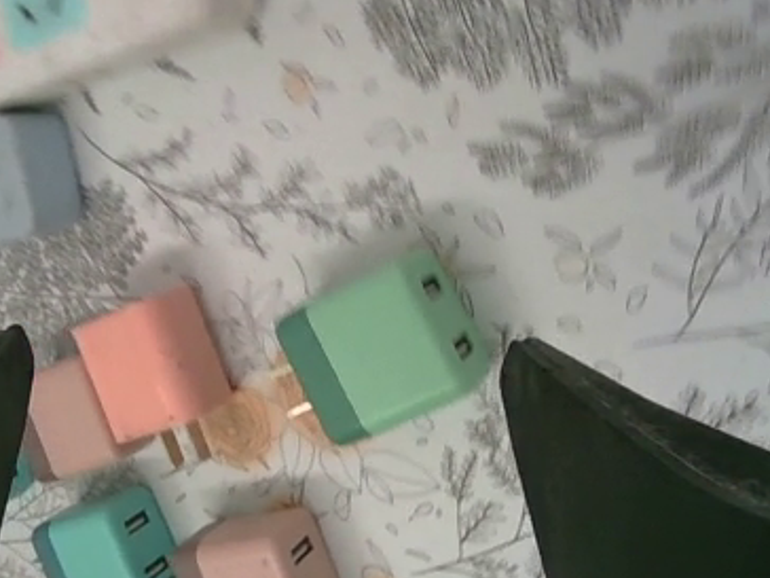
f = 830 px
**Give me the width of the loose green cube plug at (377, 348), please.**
Around 5.1 centimetres

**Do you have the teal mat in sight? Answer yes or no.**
No

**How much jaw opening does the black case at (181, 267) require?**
I can't tell, because I don't see any black case.

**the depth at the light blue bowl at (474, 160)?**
I don't see the light blue bowl anywhere in the frame.

